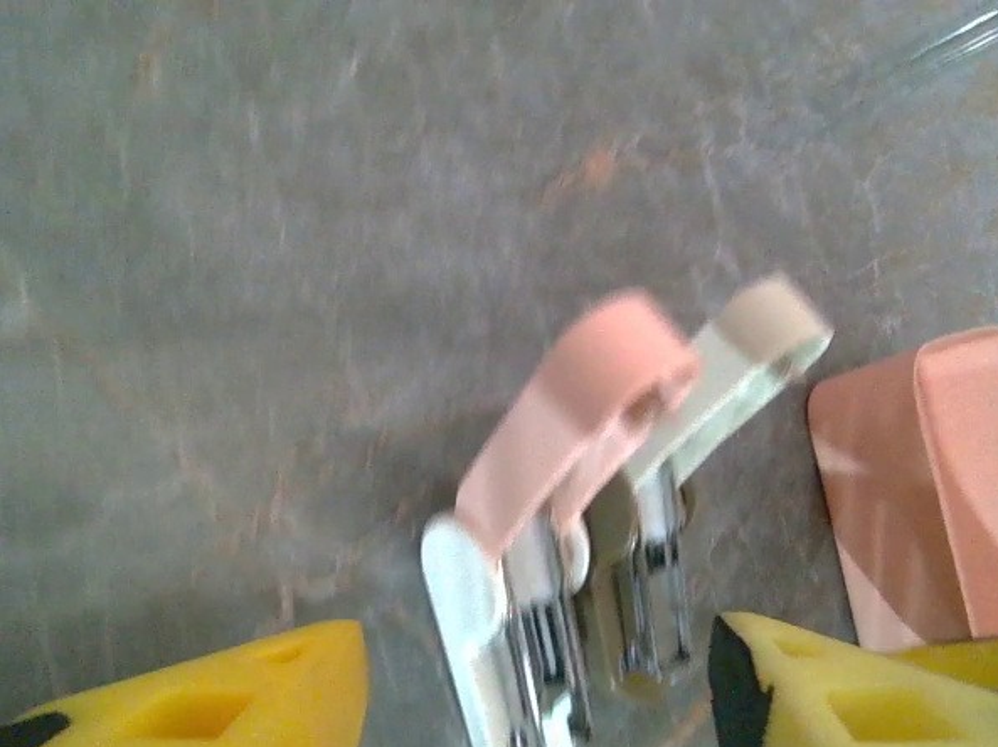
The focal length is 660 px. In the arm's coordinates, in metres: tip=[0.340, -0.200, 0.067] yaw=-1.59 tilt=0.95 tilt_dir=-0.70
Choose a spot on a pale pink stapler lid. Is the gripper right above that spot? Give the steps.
Pale pink stapler lid: pixel (621, 369)
Where the gripper would land: (358, 624)
Error right in the image ≈ 0.006 m
Error up in the image ≈ 0.039 m
Image right, in the arm's axes = (cos(yaw), sin(yaw)) = (cos(-1.59), sin(-1.59)) = (-0.019, -1.000)
Image up, in the arm's axes = (-sin(yaw), cos(yaw)) = (1.000, -0.019)
Move = error right × image right + error up × image up = 0.006 × (-0.019, -1.000) + 0.039 × (1.000, -0.019) = (0.039, -0.007) m
New position = tip + move = (0.340, -0.200) + (0.039, -0.007) = (0.379, -0.207) m
Distance to move = √(0.039² + (-0.007)²) = 0.040 m
Lined up (within 0.02 m)? 0.040 ≥ 0.02, so no
